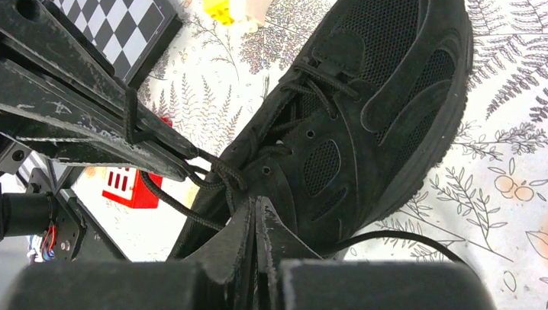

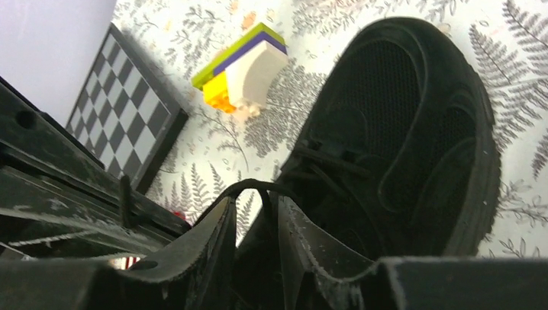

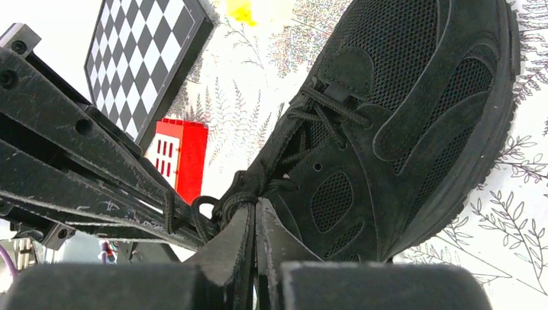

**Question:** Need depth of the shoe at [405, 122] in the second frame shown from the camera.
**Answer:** 6.1 inches

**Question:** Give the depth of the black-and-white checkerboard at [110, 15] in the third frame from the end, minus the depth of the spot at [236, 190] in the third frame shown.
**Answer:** 10.1 inches

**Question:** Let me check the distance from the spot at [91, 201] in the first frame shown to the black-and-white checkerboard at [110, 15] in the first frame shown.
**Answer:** 9.9 inches

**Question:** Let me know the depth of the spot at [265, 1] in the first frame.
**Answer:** 11.8 inches

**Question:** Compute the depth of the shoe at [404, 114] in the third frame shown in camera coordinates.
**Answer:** 6.0 inches

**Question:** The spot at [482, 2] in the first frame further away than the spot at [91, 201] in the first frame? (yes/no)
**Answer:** No

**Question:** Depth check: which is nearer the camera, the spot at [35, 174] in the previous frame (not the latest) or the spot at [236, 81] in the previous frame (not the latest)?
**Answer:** The spot at [35, 174] in the previous frame (not the latest)

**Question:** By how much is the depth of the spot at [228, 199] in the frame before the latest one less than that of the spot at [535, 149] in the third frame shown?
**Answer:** 1.2 inches

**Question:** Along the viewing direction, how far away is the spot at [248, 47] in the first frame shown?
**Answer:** 12.4 inches

